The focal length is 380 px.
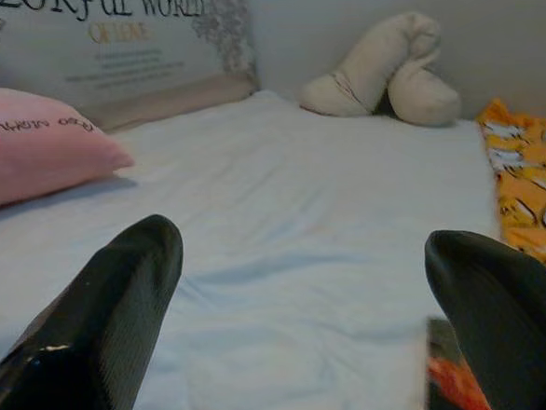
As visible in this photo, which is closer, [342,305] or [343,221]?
[342,305]

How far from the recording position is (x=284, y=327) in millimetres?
344

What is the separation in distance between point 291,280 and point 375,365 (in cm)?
12.7

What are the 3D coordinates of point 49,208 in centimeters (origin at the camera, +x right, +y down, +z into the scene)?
(-30.9, 0.5, 52.7)

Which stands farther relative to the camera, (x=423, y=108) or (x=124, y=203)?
(x=423, y=108)

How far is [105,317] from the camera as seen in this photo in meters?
0.061

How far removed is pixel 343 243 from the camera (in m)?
0.482

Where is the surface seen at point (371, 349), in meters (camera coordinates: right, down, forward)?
(0.085, 0.125, 0.325)

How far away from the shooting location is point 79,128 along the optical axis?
54.5cm

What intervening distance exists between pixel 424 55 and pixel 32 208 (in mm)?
1002

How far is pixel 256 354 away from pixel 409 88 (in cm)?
93.2

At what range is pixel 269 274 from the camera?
1.363 ft

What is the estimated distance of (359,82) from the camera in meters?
1.095

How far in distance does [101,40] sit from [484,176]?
86.4cm

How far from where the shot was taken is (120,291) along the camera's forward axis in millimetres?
66

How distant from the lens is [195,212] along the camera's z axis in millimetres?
538

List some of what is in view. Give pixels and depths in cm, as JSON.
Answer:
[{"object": "cream soft toy", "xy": [384, 69], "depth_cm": 106.3}]
